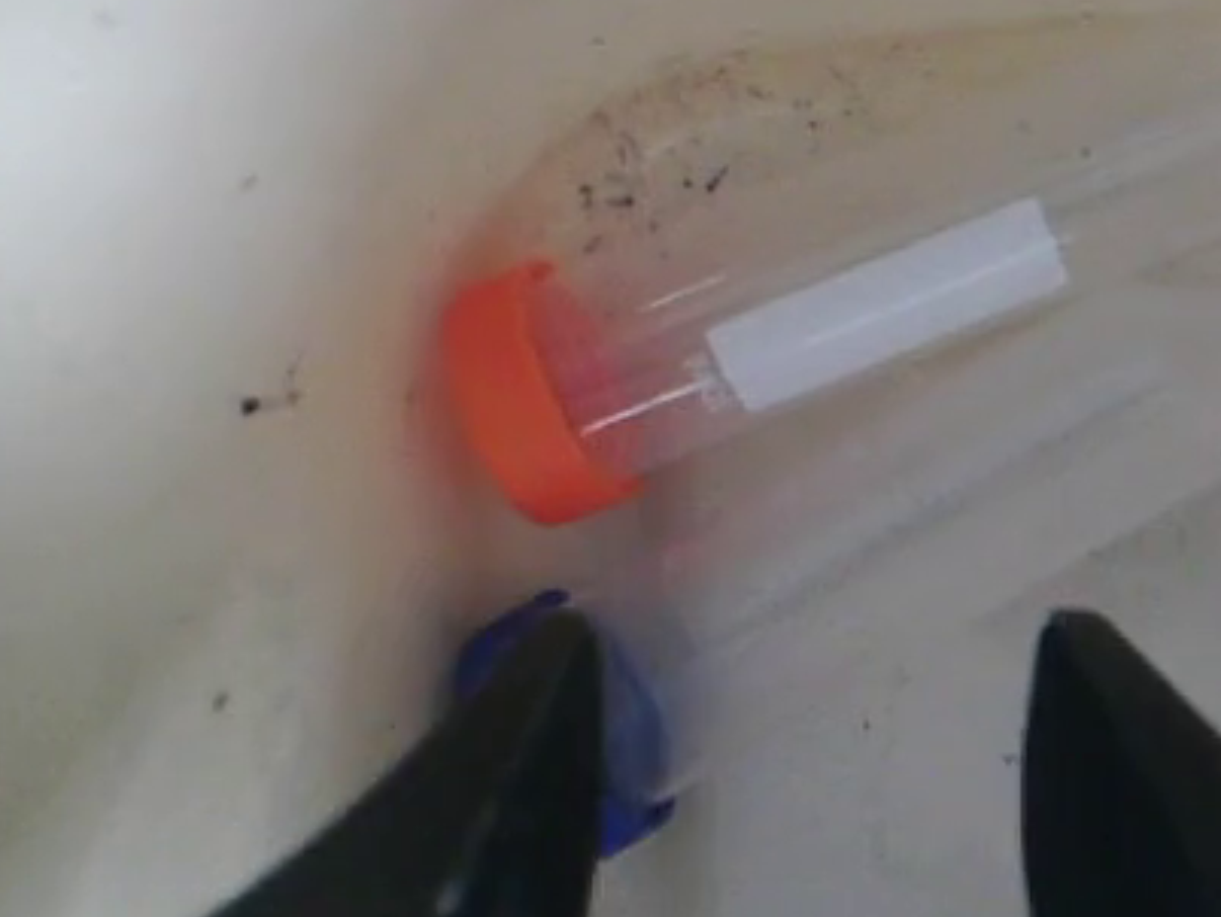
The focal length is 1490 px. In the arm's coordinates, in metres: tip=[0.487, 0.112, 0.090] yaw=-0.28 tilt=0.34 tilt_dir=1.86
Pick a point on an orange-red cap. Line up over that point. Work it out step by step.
Orange-red cap: at (523, 393)
Where the gripper would land: (927, 528)
Gap right in the picture ≈ -0.048 m
Gap up in the picture ≈ 0.019 m
Picture right, in the arm's axes = (cos(yaw), sin(yaw)) = (cos(-0.28), sin(-0.28)) = (0.961, -0.276)
Picture up, in the arm's axes = (-sin(yaw), cos(yaw)) = (0.276, 0.961)
Move = gap right · picture right + gap up · picture up = -0.048 · (0.961, -0.276) + 0.019 · (0.276, 0.961) = (-0.041, 0.032) m
Goal = tip + move = (0.487, 0.112) + (-0.041, 0.032) = (0.446, 0.144) m
Distance to move = √((-0.041)² + 0.032²) = 0.052 m
Lined up before moving (within 0.02 m)? 0.052 ≥ 0.02, so no
